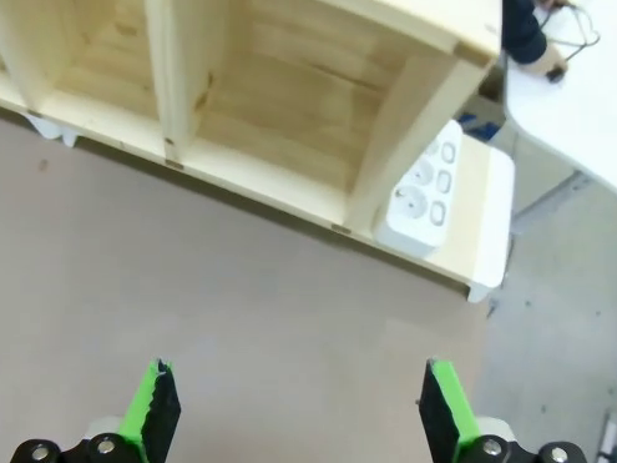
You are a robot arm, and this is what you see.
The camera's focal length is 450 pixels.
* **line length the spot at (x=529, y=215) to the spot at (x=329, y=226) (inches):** 31.5
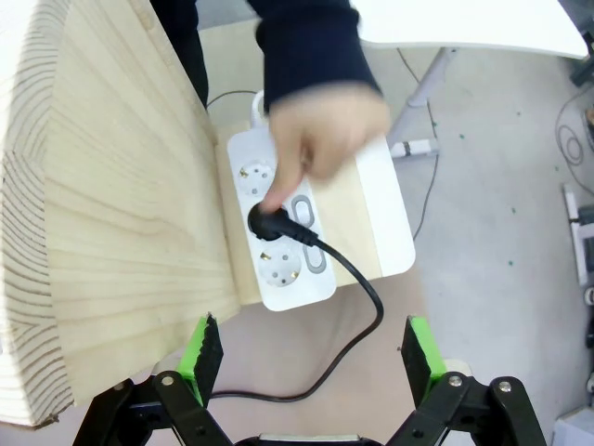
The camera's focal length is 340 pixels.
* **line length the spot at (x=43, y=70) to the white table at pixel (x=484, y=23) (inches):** 25.7
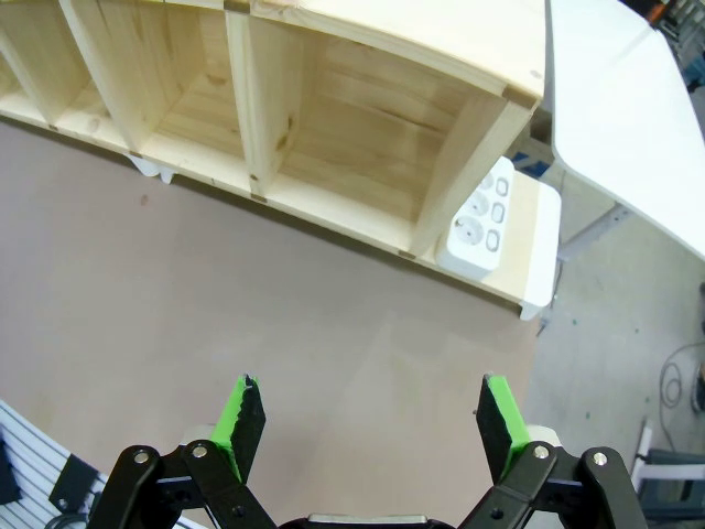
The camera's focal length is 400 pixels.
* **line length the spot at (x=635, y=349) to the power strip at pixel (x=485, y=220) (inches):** 65.9
